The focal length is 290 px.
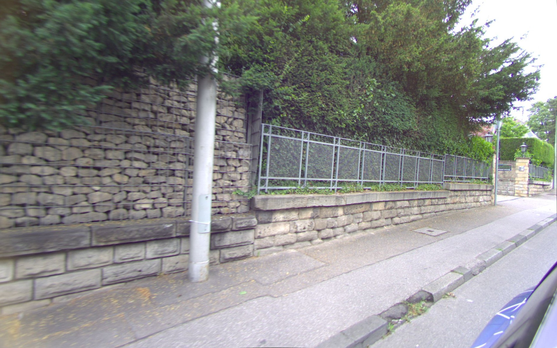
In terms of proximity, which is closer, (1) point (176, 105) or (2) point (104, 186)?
(2) point (104, 186)

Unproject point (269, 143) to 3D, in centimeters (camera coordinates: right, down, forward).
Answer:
(-9, -40, 446)

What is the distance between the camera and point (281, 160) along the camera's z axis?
5003mm

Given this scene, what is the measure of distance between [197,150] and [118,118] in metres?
1.02

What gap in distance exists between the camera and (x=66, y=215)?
2954mm

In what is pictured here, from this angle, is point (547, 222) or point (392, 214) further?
point (547, 222)

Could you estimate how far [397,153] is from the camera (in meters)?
7.23

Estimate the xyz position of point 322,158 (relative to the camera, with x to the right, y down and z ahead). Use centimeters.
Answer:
(93, -23, 558)

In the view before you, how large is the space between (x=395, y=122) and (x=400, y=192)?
5.19ft

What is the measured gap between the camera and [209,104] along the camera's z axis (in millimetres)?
4102

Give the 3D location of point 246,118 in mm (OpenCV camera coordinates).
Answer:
(-484, -862, 4939)

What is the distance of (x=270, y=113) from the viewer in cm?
488

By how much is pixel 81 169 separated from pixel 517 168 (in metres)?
20.4

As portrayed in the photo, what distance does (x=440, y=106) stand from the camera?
27.4 feet

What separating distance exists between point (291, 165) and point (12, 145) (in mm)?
3591

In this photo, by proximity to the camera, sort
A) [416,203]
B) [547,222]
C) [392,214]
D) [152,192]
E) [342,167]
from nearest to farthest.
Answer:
[152,192] → [342,167] → [392,214] → [416,203] → [547,222]

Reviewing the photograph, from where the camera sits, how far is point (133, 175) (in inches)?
132

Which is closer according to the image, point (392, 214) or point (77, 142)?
point (77, 142)

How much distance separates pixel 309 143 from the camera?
16.4 ft

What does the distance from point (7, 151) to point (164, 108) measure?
1595 mm

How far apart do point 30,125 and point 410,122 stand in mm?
7269

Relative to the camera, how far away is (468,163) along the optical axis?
9976 mm

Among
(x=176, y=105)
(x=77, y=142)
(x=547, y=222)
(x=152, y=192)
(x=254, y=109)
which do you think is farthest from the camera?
(x=547, y=222)
